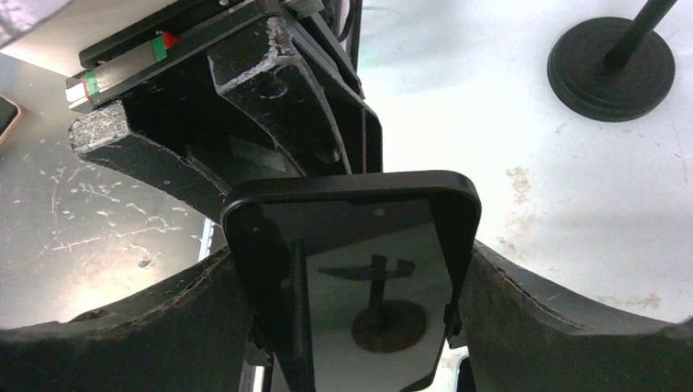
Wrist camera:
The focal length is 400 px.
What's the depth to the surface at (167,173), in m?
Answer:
0.123 meters.
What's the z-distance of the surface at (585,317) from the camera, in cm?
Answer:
6.9 centimeters.
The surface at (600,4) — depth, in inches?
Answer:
16.0 inches.
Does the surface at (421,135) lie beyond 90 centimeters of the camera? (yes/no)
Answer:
No.
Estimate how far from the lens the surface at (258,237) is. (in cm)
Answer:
10.8 centimeters.
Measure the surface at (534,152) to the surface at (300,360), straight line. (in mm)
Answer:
317 millimeters.
